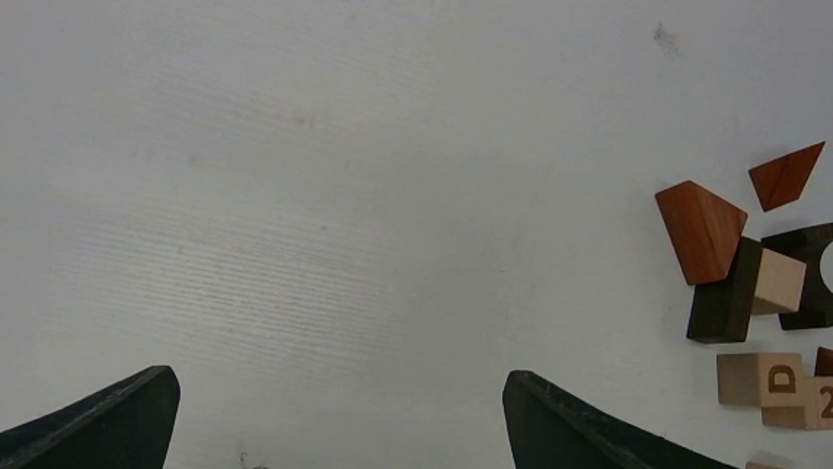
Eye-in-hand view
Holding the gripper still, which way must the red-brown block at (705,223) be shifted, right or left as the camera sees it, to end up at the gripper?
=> left
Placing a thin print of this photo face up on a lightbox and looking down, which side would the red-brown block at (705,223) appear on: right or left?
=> right
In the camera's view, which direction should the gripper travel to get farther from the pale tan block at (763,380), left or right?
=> left
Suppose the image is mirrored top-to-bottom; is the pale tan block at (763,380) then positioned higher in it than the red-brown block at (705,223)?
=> yes
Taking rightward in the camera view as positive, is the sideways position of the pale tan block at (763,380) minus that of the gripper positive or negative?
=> positive
